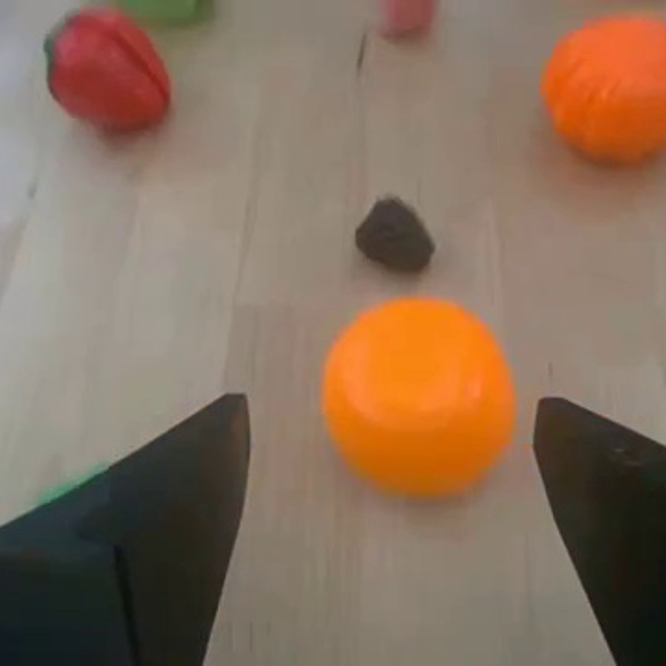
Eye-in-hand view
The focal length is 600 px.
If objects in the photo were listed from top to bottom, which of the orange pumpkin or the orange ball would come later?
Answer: the orange ball
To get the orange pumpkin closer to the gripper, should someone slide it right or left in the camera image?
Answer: left
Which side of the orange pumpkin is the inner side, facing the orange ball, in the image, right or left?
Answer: left
